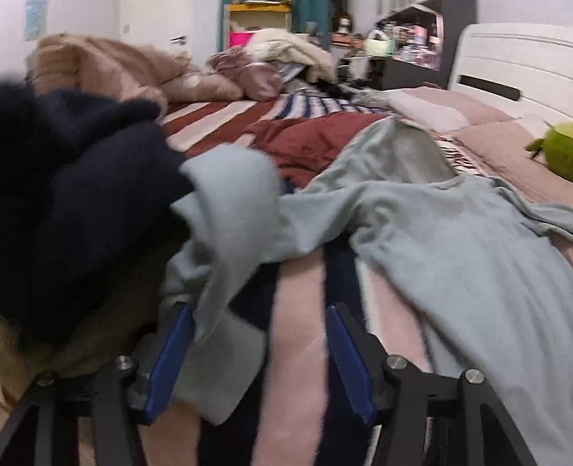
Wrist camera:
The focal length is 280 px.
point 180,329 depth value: 0.090 meters
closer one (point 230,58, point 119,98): Point 119,98
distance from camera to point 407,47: 1.746 meters
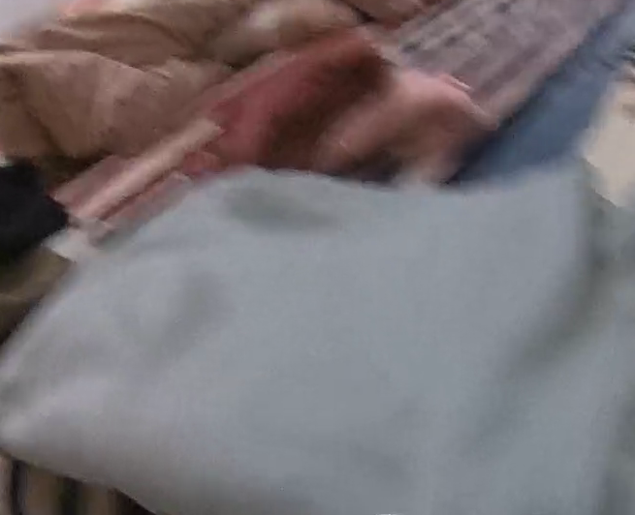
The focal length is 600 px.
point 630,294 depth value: 0.226 meters
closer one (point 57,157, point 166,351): Point 166,351
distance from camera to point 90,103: 0.886 meters
